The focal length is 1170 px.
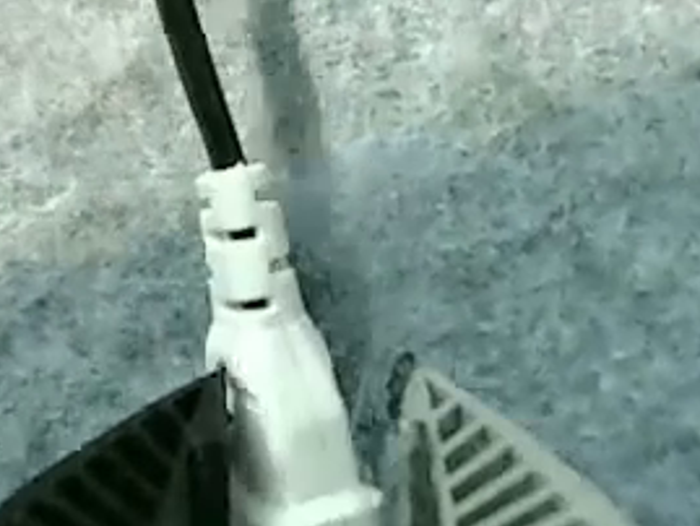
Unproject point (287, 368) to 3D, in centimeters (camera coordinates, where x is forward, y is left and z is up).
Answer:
(11.6, 0.6, -1.0)

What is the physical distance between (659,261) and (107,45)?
65mm

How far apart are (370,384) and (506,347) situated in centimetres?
1.5

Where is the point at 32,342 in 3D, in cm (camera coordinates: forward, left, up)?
(13.1, 3.6, -0.9)

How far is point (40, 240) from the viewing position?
0.430ft

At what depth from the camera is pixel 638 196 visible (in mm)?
127

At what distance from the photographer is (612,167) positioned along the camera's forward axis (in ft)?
0.42

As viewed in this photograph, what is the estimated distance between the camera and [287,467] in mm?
115

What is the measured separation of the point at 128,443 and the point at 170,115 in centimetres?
3.9

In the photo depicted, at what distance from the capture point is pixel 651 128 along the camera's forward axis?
4.99 inches

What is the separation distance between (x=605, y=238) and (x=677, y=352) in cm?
1.4

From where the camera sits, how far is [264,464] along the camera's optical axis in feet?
0.38

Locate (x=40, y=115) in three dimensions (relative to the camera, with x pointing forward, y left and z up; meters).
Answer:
(0.131, 0.035, 0.017)

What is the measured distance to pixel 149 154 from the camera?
0.13 meters

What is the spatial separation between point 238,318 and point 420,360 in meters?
0.02

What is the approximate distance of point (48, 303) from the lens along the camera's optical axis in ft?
0.43

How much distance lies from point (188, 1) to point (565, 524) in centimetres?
6.4

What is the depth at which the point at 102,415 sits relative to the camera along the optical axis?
0.430ft
